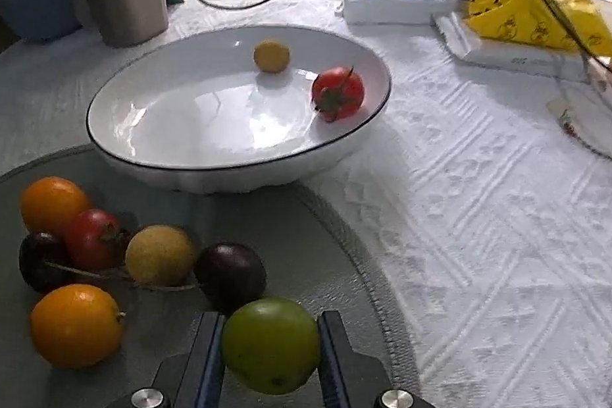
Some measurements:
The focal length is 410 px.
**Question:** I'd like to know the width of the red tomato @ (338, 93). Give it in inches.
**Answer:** about 1.2 inches

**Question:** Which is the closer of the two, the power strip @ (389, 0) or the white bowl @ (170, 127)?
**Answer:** the white bowl

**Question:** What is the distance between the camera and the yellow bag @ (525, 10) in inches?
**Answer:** about 9.0 inches

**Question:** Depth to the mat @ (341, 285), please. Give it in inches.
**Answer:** about 6.2 inches

